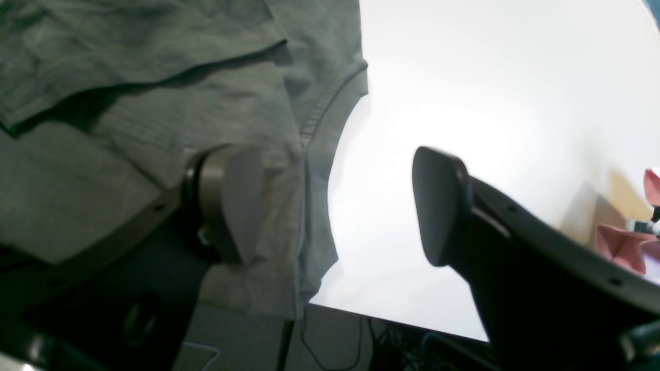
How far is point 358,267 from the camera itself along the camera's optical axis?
226 mm

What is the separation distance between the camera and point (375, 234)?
0.23 meters

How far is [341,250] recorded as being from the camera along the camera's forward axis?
221mm

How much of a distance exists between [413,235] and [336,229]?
0.246 feet

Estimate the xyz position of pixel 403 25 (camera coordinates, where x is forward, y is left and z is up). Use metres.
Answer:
(0.271, -0.070, 0.154)

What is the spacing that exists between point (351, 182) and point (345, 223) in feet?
0.11

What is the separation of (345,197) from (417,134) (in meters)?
0.10

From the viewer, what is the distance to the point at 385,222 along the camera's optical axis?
24.0 centimetres

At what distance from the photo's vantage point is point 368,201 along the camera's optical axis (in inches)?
9.31

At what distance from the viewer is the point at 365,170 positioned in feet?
0.78

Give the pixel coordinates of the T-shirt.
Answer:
[128, 128]

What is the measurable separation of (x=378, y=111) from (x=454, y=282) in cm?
17.4

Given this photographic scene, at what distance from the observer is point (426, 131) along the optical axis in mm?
267

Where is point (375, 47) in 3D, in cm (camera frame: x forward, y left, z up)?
(25.5, -4.1, 12.5)

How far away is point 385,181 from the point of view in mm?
245
